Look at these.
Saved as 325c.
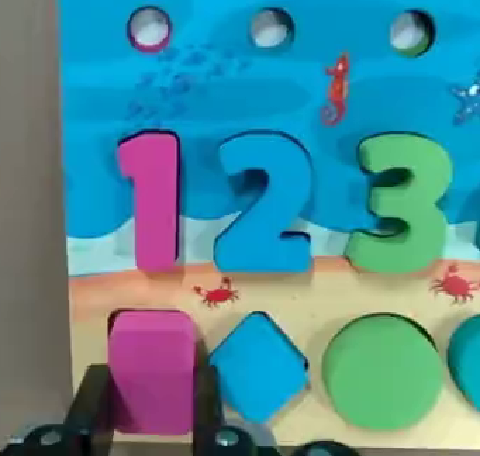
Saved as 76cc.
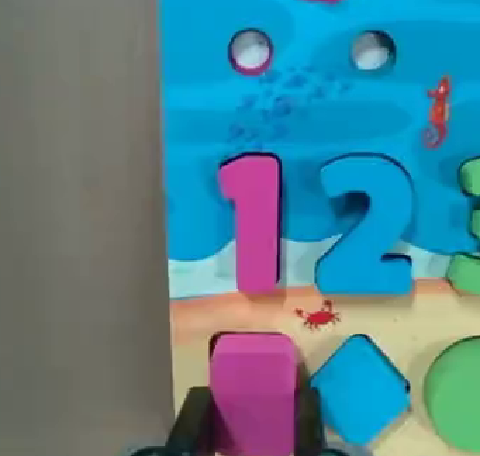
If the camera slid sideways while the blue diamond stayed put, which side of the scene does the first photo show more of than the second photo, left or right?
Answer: right
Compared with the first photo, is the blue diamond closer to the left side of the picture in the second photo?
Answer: no
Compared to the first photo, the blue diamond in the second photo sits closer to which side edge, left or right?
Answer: right
